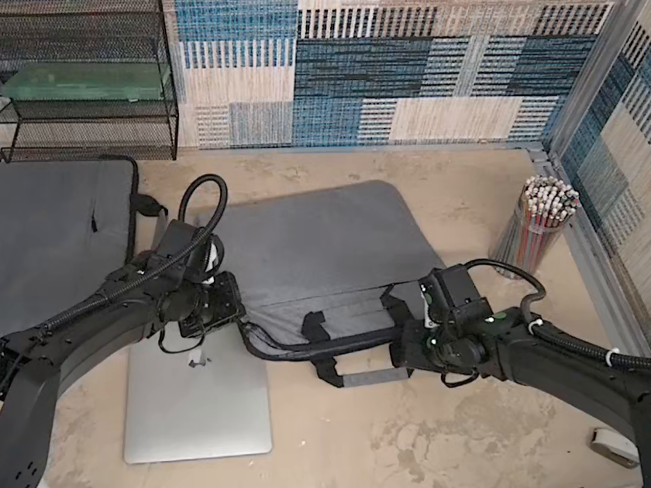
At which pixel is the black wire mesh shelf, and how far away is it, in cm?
(56, 75), 99.7 cm
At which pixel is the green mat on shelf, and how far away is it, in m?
(29, 80), 1.007 m
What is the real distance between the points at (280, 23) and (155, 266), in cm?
53.3
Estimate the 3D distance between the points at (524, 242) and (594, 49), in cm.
41.0
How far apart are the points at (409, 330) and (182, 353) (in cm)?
32.2
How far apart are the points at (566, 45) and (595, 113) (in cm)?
15.1
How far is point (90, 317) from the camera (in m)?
0.57
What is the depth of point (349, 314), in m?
0.94
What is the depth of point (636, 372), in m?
0.52
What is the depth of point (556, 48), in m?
1.10
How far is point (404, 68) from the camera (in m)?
1.14
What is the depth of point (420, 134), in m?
1.26
